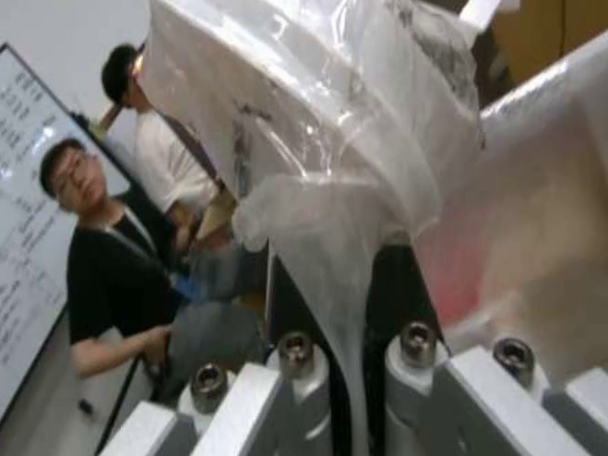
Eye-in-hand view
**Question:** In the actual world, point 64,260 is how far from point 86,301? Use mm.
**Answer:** 748 mm.

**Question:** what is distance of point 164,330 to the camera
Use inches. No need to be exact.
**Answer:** 68 in.

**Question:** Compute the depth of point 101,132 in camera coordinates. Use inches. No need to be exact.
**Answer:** 100 in.

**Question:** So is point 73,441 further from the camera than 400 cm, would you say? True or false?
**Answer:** False.

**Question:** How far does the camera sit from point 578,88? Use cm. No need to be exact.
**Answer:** 31 cm.

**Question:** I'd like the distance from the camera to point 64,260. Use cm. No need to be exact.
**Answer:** 222 cm.

